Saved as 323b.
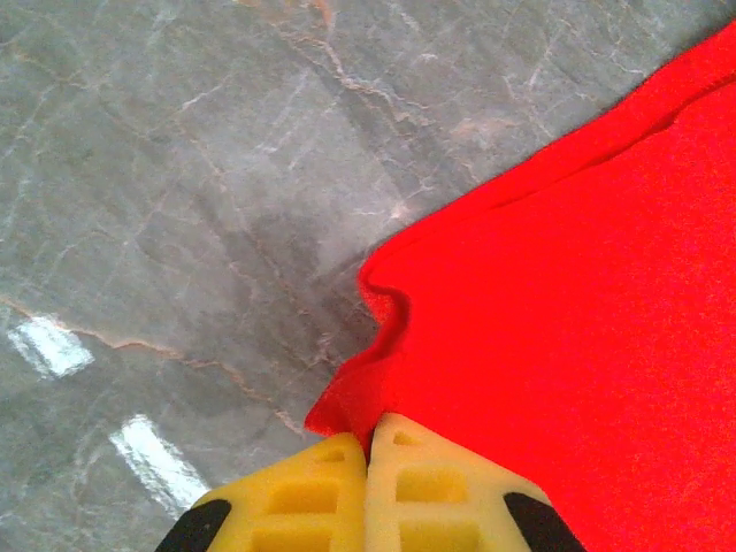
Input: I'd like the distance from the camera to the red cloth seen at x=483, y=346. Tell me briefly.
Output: Maybe 167 mm.
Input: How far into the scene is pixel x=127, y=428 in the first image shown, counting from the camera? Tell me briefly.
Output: Close to 153 mm.
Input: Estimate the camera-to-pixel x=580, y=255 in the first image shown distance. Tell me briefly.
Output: Roughly 174 mm.
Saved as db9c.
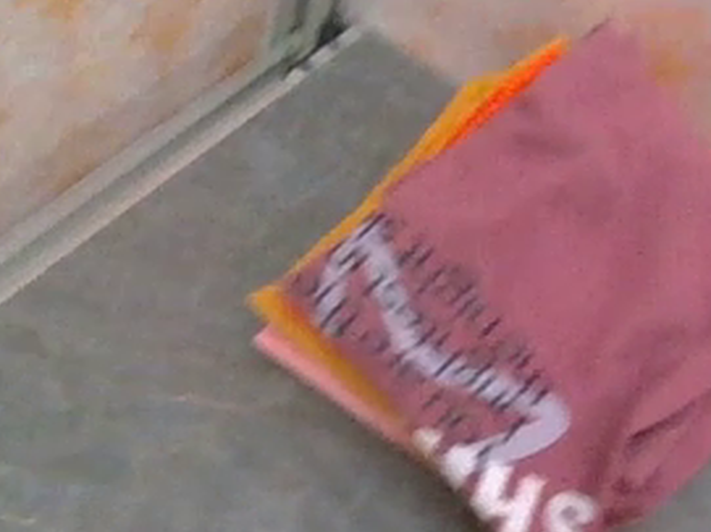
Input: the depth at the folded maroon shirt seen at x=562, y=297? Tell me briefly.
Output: 459 mm from the camera.
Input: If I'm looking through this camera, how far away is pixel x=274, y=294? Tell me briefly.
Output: Around 488 mm.
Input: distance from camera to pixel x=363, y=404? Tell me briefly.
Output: About 482 mm.
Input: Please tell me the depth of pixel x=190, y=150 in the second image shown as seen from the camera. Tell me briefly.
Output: 589 mm.
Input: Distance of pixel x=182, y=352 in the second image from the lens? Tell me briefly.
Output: The depth is 500 mm.
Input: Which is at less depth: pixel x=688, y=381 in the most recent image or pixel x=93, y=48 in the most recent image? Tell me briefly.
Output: Pixel x=688, y=381 in the most recent image is nearer the lens.
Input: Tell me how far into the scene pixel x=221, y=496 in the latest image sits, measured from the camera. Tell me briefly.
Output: I'd say 458 mm.
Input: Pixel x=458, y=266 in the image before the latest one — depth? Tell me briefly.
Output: Roughly 167 mm.
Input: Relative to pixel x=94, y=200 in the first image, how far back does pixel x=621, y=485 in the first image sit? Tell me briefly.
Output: Approximately 31 mm.
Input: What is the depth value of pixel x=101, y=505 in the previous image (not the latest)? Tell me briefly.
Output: Approximately 153 mm.
